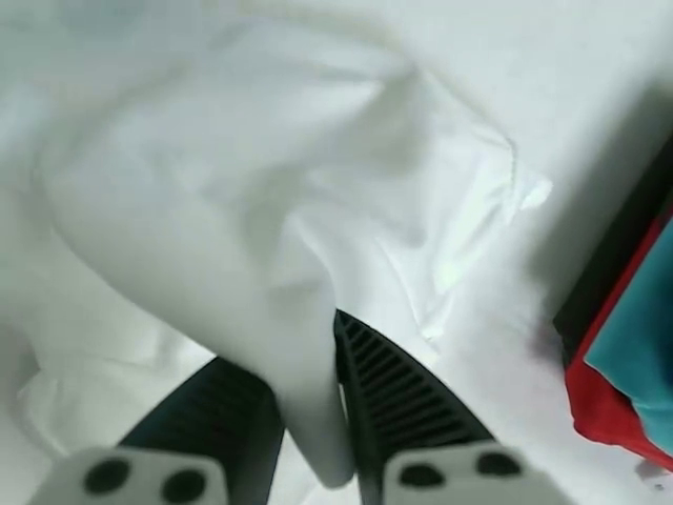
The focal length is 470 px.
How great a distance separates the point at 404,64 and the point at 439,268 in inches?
3.24

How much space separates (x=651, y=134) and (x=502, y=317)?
0.326 ft

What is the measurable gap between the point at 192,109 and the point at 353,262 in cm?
8.1

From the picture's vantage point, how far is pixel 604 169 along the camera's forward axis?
203mm

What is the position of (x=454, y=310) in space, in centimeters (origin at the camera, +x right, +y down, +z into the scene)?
(4.9, 2.6, 21.2)

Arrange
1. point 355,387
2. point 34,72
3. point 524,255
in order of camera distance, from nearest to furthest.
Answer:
point 355,387 → point 34,72 → point 524,255

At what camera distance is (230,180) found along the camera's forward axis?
17.6cm

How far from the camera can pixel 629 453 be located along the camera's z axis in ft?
0.756

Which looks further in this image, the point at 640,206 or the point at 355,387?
the point at 640,206

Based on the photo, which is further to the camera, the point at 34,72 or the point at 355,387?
the point at 34,72

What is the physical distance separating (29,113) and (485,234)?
0.181 m

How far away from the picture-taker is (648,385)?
0.161 m

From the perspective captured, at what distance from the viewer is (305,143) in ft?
0.592

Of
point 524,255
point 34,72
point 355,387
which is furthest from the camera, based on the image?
point 524,255

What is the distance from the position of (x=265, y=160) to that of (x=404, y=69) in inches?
2.55

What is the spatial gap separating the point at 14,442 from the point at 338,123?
202 millimetres

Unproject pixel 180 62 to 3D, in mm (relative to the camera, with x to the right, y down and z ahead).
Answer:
(-61, -70, 175)

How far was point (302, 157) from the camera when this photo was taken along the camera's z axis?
7.11 inches

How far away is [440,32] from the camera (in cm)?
18.9

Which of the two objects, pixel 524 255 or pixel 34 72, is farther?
pixel 524 255

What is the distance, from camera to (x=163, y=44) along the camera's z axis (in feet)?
0.577

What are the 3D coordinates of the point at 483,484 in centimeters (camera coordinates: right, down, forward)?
(2.0, 3.4, 7.1)

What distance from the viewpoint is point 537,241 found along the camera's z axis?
0.680 ft
